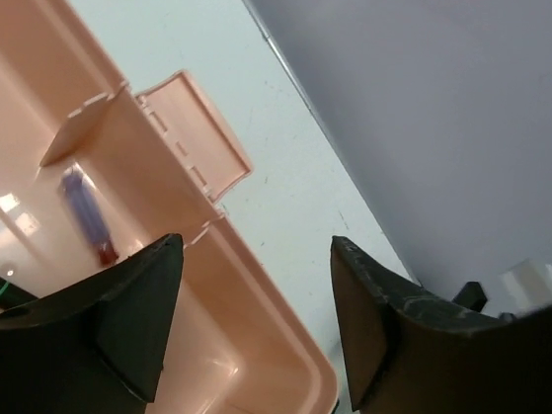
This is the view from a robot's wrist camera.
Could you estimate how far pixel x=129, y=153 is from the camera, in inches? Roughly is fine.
11in
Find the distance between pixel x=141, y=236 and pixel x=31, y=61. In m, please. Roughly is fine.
0.15m
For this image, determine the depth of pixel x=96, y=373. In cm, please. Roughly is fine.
8cm
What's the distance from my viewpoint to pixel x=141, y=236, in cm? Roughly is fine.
32cm
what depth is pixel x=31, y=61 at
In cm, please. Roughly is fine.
26cm
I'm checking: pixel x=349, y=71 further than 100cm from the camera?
no
